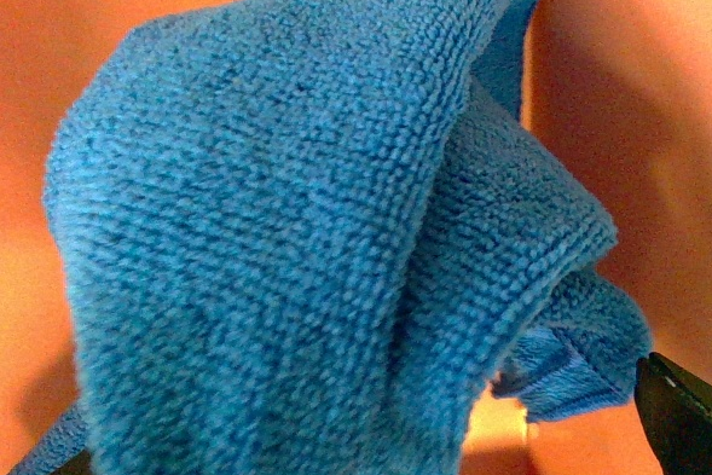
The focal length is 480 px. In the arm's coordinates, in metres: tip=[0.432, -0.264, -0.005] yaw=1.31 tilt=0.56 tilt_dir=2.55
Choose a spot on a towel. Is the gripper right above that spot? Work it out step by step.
Towel: pixel (318, 236)
Where the gripper would land: (425, 365)
Offset right in the picture ≈ -0.025 m
Offset up in the picture ≈ 0.024 m
Picture right, in the arm's axes = (cos(yaw), sin(yaw)) = (cos(1.31), sin(1.31)) = (0.258, 0.966)
Picture up, in the arm's axes = (-sin(yaw), cos(yaw)) = (-0.966, 0.258)
Move = offset right · picture right + offset up · picture up = -0.025 · (0.258, 0.966) + 0.024 · (-0.966, 0.258) = (-0.030, -0.018) m
Goal = tip + move = (0.432, -0.264) + (-0.030, -0.018) = (0.402, -0.282) m
Length of the move = √((-0.030)² + (-0.018)²) = 0.035 m
Lined up (within 0.02 m)? 0.035 ≥ 0.02, so no
